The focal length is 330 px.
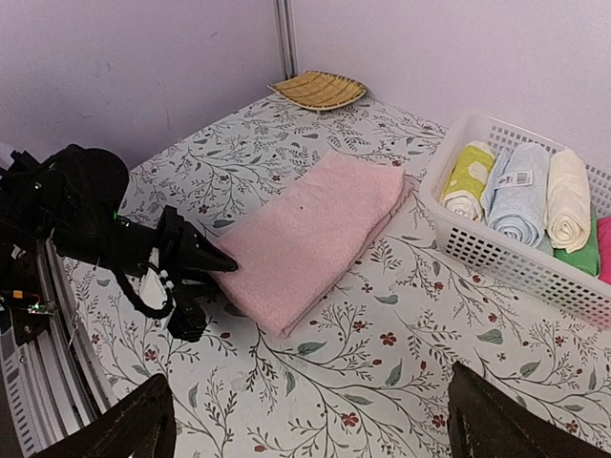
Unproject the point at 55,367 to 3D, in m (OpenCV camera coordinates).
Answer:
(-0.333, 0.187, 0.313)

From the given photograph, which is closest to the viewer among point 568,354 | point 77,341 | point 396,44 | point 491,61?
point 568,354

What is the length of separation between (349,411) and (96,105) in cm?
68.1

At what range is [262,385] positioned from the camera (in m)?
0.305

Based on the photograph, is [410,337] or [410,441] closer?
[410,441]

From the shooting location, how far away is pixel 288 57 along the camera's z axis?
79.1 centimetres

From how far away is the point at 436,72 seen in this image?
53.5 centimetres

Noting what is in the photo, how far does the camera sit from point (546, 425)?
52 mm

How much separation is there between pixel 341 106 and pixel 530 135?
36.1 cm

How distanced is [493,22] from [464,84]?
0.134 meters

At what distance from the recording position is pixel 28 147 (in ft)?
1.520

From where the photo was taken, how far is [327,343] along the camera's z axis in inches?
13.05

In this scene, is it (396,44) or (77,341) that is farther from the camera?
(396,44)

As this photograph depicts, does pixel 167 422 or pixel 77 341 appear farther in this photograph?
pixel 77 341

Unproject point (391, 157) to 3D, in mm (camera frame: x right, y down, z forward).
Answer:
(145, -118, 538)

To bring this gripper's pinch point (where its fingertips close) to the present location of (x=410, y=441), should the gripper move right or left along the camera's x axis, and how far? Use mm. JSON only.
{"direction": "right", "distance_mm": 97}

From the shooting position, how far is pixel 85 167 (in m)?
0.221

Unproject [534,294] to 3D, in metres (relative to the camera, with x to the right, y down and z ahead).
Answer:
(0.278, 0.083, 0.327)

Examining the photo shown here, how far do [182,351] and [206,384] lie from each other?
0.051 meters

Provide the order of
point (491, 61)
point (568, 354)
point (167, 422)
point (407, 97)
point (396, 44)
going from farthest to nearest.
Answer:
point (407, 97) → point (396, 44) → point (491, 61) → point (568, 354) → point (167, 422)

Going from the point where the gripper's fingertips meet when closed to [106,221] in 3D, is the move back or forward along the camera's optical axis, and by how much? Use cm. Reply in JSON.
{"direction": "forward", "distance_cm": 15.1}

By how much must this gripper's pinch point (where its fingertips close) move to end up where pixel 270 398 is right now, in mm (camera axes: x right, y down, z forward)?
(-38, 120, 201)

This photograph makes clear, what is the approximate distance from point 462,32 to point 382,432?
592 mm

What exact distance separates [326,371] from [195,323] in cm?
14.3

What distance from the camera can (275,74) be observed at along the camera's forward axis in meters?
0.816

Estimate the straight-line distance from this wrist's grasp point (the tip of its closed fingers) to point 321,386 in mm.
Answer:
234

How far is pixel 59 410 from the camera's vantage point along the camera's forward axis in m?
0.274
